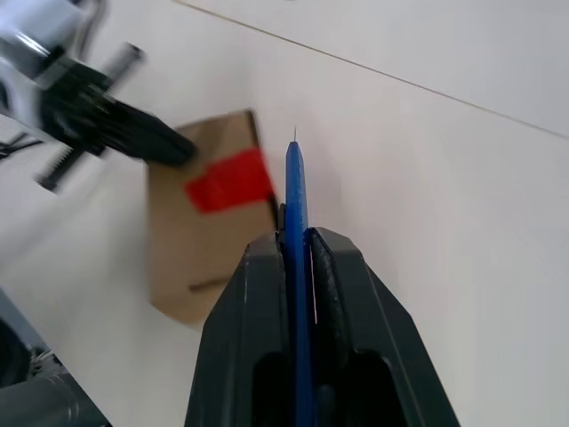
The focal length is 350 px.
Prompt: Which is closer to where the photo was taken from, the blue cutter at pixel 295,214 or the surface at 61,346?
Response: the blue cutter at pixel 295,214

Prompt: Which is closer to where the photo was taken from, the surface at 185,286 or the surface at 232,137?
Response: the surface at 185,286

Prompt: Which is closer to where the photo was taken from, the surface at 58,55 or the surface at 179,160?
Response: the surface at 58,55

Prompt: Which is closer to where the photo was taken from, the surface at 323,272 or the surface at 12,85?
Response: the surface at 323,272

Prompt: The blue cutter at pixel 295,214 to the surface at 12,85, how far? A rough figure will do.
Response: 8 inches

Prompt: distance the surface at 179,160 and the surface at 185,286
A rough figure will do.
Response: 3 inches

